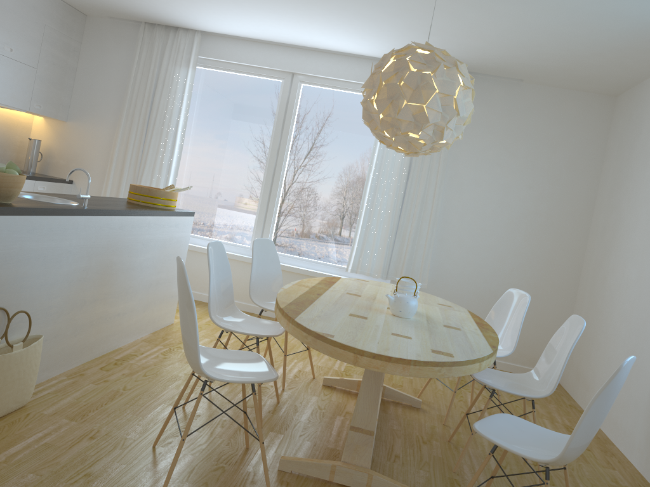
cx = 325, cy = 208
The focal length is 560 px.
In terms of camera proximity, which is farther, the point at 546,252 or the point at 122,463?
the point at 546,252

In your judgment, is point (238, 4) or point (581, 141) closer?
point (238, 4)

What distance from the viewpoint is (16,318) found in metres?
2.71

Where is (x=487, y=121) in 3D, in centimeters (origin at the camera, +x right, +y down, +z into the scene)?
(155, -83, 535)

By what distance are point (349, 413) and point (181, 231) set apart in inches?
78.4

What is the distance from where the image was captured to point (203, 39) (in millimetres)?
5785

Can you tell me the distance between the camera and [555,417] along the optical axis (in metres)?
4.15

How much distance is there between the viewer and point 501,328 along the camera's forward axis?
3.89 metres

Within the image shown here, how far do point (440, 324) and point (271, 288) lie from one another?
1510mm

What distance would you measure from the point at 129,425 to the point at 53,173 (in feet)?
13.4

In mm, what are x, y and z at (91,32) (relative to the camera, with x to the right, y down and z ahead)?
(-2480, -1867, 5972)

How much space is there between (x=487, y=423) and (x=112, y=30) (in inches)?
213

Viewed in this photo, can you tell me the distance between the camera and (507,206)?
5309 millimetres

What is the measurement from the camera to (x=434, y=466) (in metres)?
2.92

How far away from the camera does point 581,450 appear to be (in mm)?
2058

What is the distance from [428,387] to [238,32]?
368cm

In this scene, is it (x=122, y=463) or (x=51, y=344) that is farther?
(x=51, y=344)

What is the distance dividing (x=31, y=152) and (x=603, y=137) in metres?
5.64

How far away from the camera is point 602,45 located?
3.99 meters

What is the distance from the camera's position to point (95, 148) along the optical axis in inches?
234

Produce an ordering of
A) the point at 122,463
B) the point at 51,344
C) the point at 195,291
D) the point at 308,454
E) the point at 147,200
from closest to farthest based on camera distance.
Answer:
the point at 122,463 < the point at 308,454 < the point at 51,344 < the point at 147,200 < the point at 195,291

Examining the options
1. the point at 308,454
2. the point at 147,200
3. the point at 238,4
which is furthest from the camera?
the point at 238,4

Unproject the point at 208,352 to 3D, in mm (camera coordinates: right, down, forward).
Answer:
(-532, 659, 2567)
